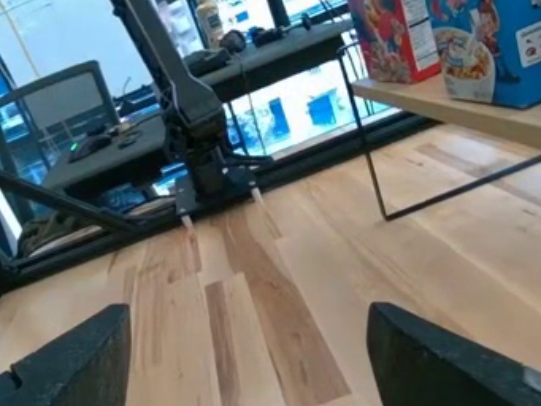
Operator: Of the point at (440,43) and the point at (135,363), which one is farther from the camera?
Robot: point at (135,363)
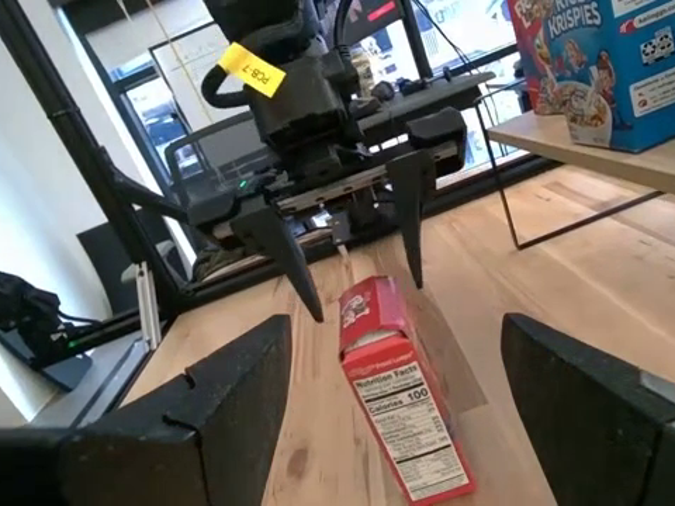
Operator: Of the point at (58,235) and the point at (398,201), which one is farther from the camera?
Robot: point at (58,235)
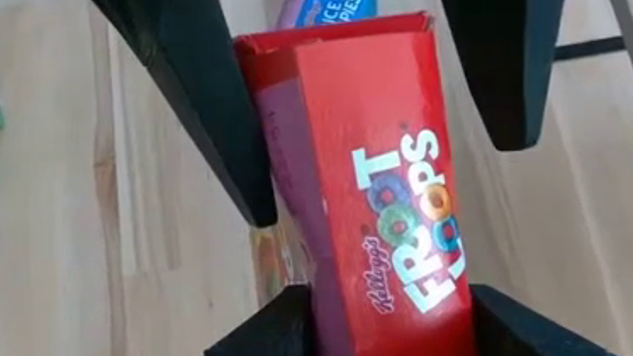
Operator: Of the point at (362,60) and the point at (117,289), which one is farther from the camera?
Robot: point at (117,289)
